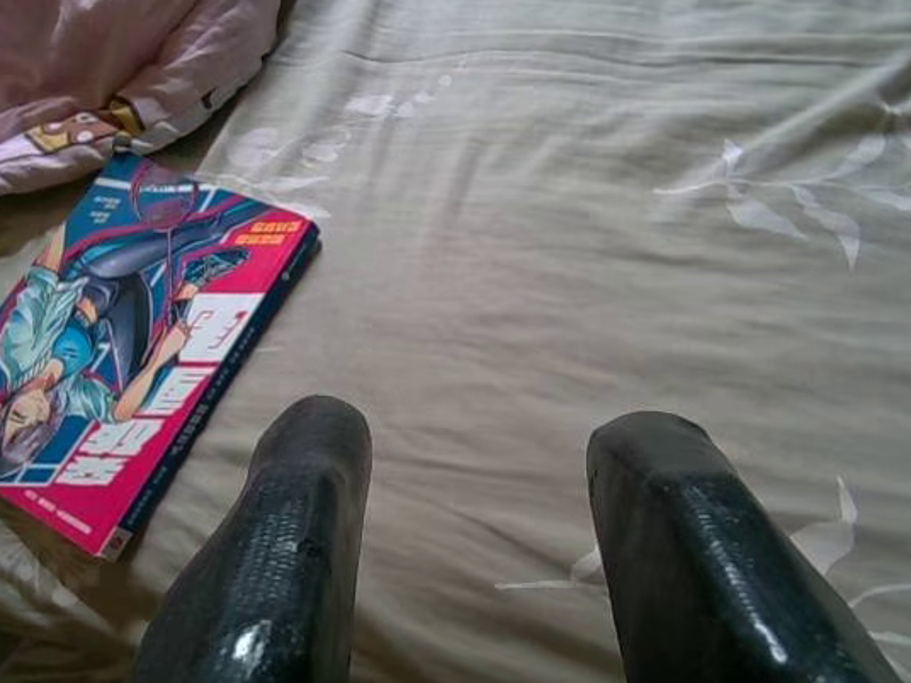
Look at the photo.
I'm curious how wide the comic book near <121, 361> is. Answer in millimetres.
202 millimetres.
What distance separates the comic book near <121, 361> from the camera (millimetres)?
364 millimetres.
